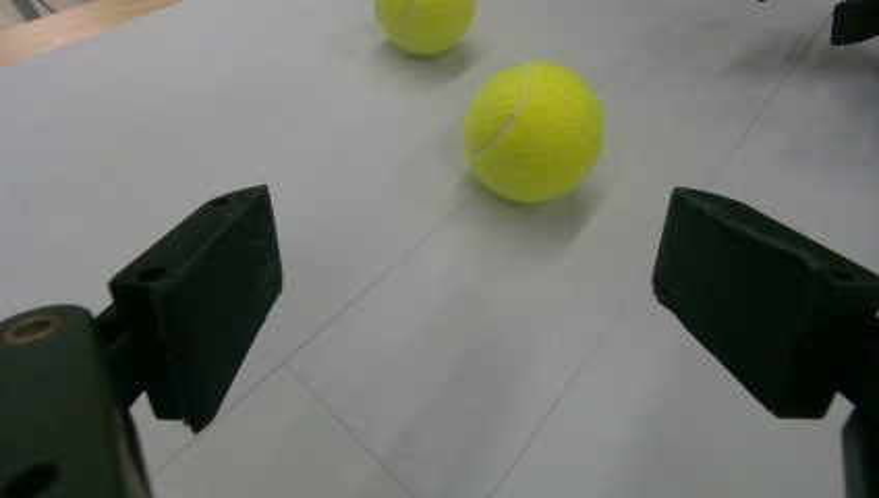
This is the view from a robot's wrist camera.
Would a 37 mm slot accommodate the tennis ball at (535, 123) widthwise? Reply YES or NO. NO
